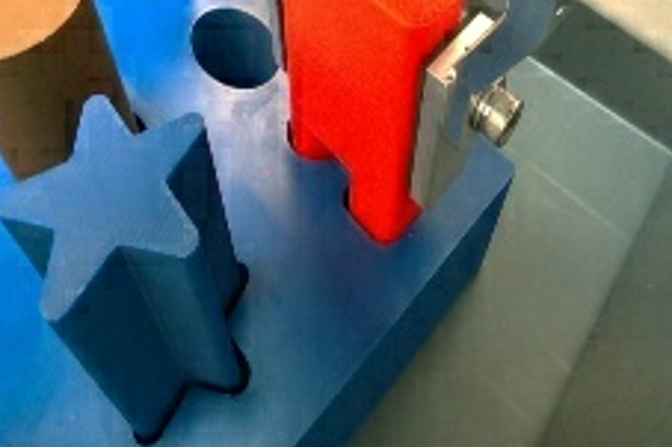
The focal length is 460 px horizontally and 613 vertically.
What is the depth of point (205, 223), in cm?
11.7
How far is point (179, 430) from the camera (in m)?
0.119
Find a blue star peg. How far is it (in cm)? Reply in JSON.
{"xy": [128, 238], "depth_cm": 9.2}
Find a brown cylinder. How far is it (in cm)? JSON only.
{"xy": [39, 48], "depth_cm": 11.8}
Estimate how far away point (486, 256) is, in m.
0.207
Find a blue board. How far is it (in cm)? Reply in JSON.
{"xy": [330, 318], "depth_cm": 13.6}
